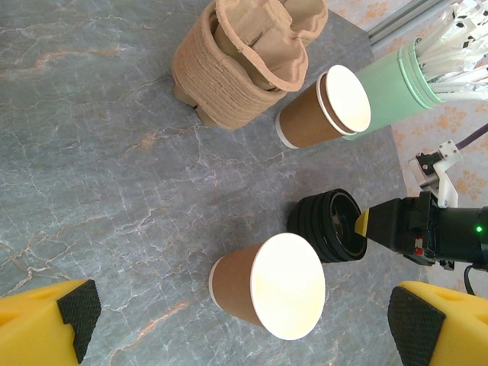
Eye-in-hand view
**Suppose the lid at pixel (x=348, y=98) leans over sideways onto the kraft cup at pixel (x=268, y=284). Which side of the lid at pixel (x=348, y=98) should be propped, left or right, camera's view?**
Left

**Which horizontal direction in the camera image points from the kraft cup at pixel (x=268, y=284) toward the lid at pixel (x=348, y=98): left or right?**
Right

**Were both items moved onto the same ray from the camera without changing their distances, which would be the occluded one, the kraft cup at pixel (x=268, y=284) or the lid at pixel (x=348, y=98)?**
The lid

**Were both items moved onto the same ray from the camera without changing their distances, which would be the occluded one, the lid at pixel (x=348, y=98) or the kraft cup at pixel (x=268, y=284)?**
The lid

